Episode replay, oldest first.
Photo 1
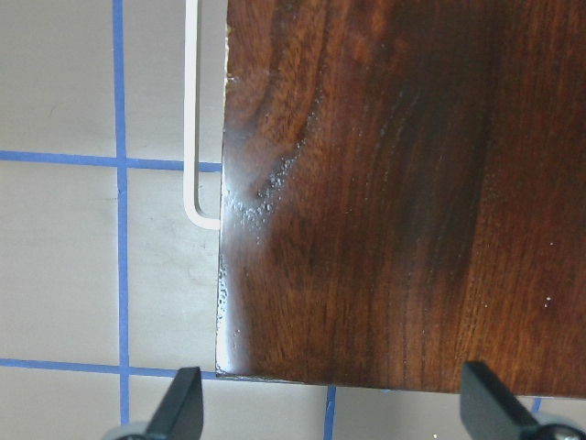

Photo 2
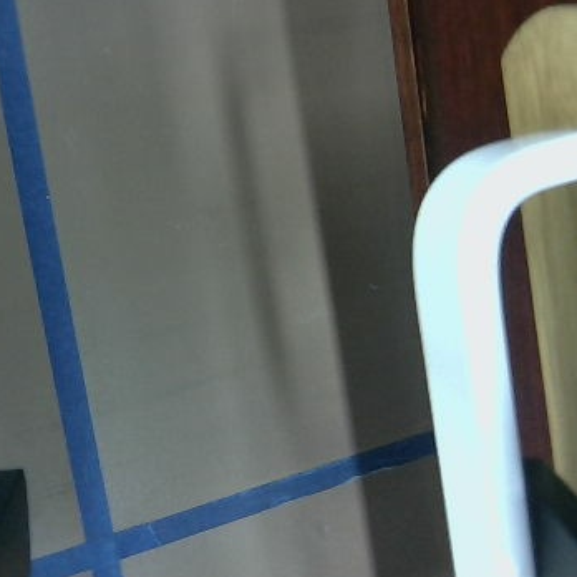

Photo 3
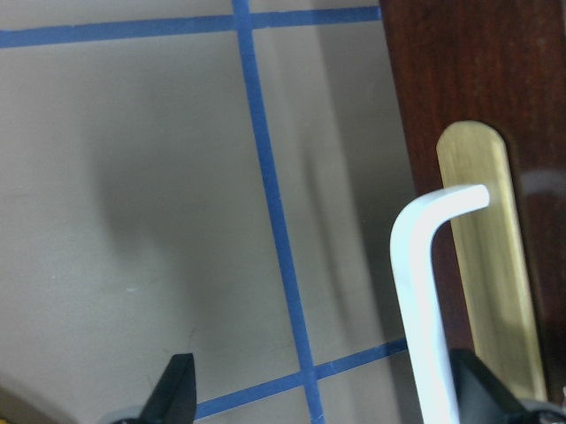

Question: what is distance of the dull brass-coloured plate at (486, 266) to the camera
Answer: About 0.148 m

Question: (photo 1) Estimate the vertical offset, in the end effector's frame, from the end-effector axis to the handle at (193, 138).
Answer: 0.101 m up

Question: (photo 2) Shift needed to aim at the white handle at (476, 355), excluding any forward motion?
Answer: 0.035 m right, then 0.036 m up

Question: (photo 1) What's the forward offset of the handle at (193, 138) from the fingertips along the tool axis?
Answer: About 0.160 m

